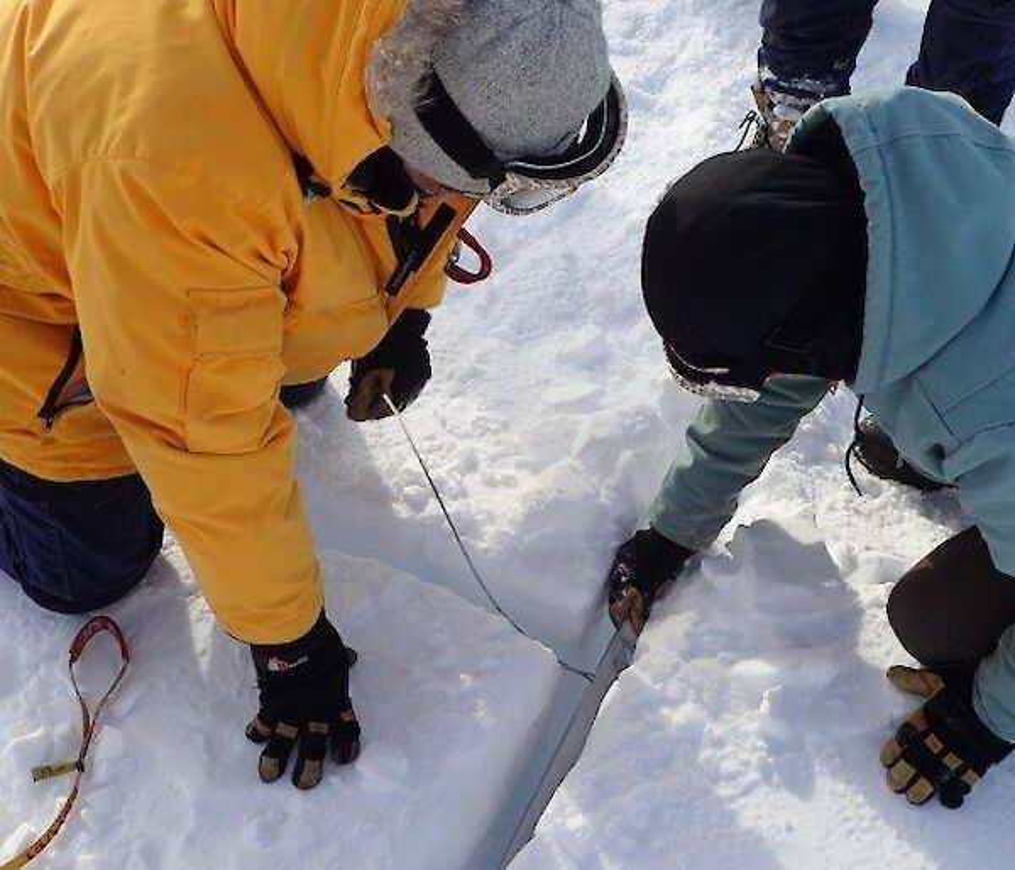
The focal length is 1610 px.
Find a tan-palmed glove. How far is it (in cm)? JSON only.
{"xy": [939, 738], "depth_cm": 193.9}
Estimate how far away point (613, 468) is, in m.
2.355
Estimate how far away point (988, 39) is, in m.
2.528
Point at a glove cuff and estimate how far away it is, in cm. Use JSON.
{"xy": [293, 650], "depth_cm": 192.2}
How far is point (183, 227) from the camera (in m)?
1.643
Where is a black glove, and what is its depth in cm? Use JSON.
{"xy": [305, 704], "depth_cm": 197.0}
